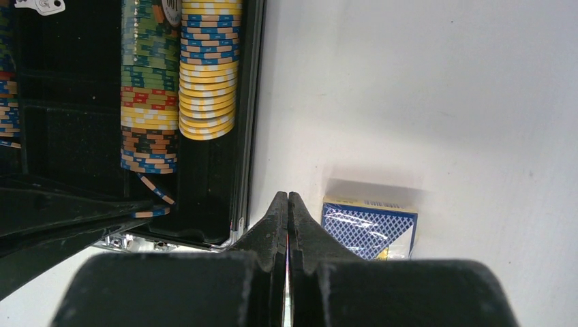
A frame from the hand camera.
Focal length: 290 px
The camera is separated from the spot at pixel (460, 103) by 0.201 meters.
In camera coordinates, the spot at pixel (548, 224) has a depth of 0.202 meters.
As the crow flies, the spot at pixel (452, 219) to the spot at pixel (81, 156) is 0.309 meters.
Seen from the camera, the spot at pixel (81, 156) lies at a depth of 0.256 meters.
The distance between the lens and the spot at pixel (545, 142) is 0.195 meters.
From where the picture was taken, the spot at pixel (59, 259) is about 0.148 meters away.
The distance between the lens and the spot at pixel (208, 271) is 0.032 meters.
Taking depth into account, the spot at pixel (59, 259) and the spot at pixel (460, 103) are 0.257 meters apart.
